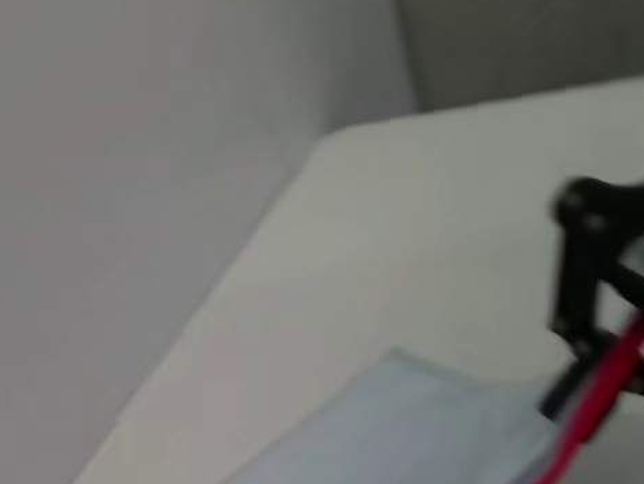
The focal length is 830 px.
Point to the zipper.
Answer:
(587, 421)

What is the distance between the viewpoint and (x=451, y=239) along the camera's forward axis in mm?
573

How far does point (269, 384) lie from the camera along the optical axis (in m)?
0.498

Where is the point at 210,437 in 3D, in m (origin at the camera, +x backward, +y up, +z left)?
(-0.472, -0.109, 0.062)

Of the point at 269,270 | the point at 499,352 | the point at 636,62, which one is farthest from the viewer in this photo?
the point at 636,62

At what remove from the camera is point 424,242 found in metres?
0.582

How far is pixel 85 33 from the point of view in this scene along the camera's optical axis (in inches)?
19.87

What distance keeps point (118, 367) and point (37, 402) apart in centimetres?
6.9

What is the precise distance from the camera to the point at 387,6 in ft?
3.221

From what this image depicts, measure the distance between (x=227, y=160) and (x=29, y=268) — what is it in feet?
0.728

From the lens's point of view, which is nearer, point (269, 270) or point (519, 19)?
point (269, 270)

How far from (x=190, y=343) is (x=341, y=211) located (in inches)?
6.76

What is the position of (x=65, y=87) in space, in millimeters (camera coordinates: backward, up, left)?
(-488, 90, 148)

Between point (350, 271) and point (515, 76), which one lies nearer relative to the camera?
point (350, 271)

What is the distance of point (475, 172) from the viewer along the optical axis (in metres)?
0.652

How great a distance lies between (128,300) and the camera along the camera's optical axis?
0.537 metres

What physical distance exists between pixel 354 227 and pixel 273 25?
0.207 meters

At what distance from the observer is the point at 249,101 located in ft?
2.240
